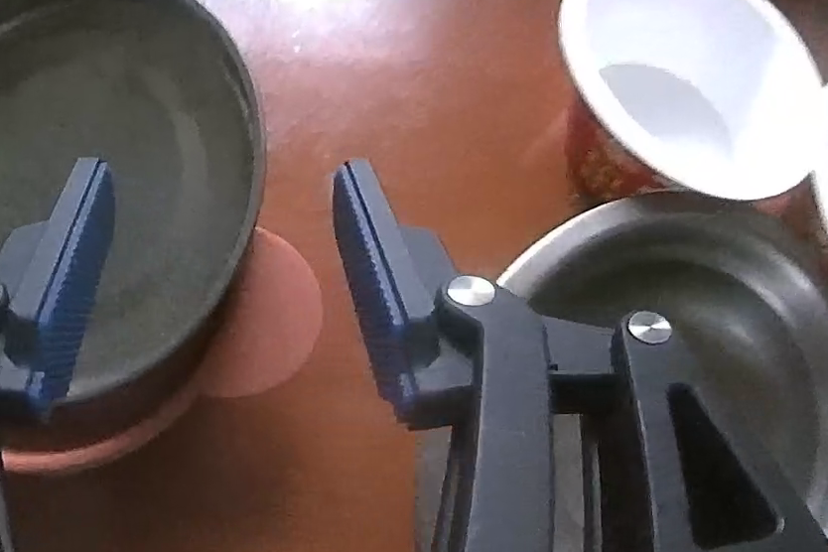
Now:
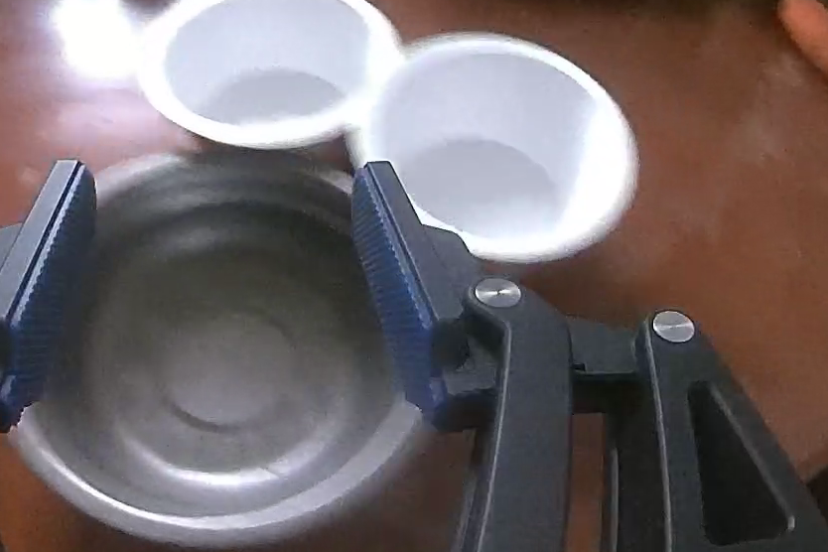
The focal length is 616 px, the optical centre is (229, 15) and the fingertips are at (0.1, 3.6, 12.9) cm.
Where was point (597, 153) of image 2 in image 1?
out of view
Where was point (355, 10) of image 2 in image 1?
[756, 8]
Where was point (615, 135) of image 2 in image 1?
out of view
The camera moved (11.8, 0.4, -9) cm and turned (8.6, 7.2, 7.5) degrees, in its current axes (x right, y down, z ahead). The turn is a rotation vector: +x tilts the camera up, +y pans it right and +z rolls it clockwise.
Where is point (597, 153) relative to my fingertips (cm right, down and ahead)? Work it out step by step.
Same point in image 1: out of view, so can't triangulate
Depth ~ 20.5 cm
Right of the camera ~ 14.4 cm
Down from the camera ~ 5.4 cm
From the fingertips = (right, down, depth) - fingertips = (14.4, 5.4, 20.5) - (0.1, 3.6, 12.9) = (14.3, 1.8, 7.6) cm
If I closed now, would that point be between the fingertips? no
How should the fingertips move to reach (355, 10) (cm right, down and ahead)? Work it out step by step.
Same point in image 1: (756, 8)
Lens distortion: too large to triangulate
Depth ~ 28.0 cm
Right of the camera = (x - centre x) * depth / focal length = (355 - 229) * 28.0 / 616 = 5.7 cm
Down from the camera = (y - centre y) * depth / focal length = (10 - 15) * 28.0 / 616 = -0.2 cm
From the fingertips = (right, down, depth) - fingertips = (5.7, -0.2, 28.0) - (0.1, 3.6, 12.9) = (5.6, -3.8, 15.1) cm
If I closed now, would that point be between the fingertips? no
